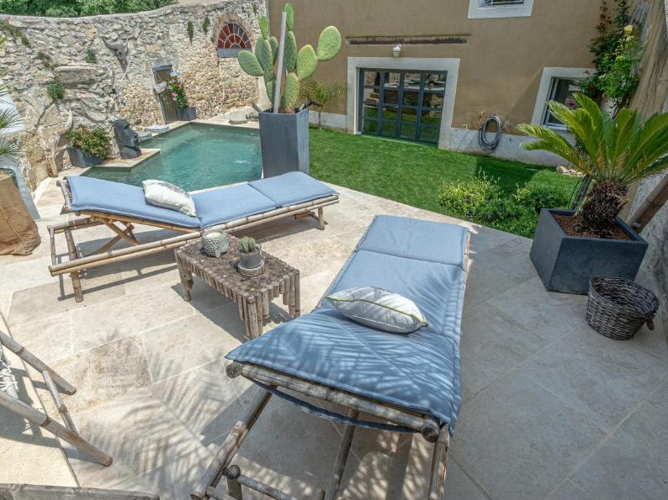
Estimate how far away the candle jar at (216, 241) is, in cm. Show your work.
Endpoints: (214, 229), (214, 257)
Physical size ≈ 28.3 cm
Size in the image = 257 − 229 = 28 px
Focal length ≈ 360 px
Depth = focal length × physical size ÷ size in the image = 360 × 28.3 ÷ 28 = 363.9 cm
